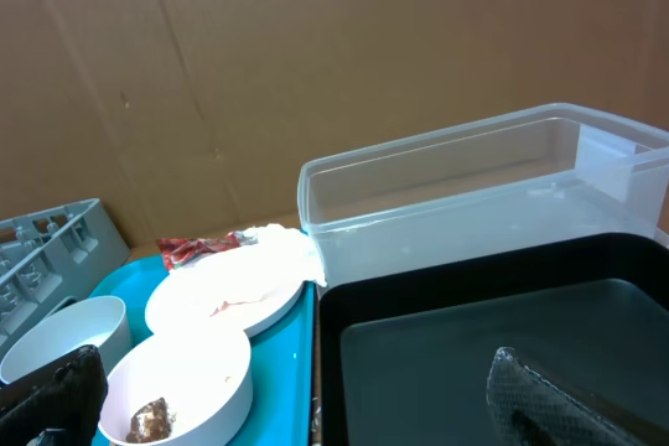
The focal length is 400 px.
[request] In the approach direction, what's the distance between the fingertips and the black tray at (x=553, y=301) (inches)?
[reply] 8.1 inches from the fingertips.
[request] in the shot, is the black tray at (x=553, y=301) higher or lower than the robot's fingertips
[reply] The black tray at (x=553, y=301) is higher in the shot.
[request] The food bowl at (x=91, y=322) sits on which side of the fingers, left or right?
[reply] For the food bowl at (x=91, y=322), it's left.
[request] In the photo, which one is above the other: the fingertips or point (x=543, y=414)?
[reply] The fingertips appear above point (x=543, y=414) in the photo.
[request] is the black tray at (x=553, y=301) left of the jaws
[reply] No
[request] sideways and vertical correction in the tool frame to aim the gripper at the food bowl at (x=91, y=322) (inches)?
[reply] The gripper should go 9.1 inches left and 8.6 inches down.
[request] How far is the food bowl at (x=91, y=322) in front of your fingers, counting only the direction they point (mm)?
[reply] It's 287 millimeters.
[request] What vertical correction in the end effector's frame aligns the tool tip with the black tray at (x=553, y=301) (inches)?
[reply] You'd move 5.0 inches down.
